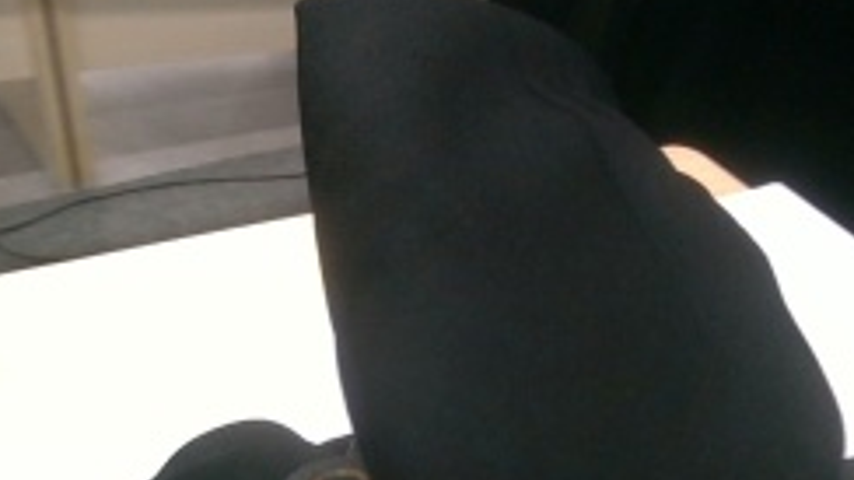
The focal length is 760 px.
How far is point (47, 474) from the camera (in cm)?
31.2
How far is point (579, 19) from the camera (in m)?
1.482
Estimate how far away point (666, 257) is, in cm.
8.6
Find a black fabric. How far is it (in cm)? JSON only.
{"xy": [596, 415], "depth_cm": 7.3}
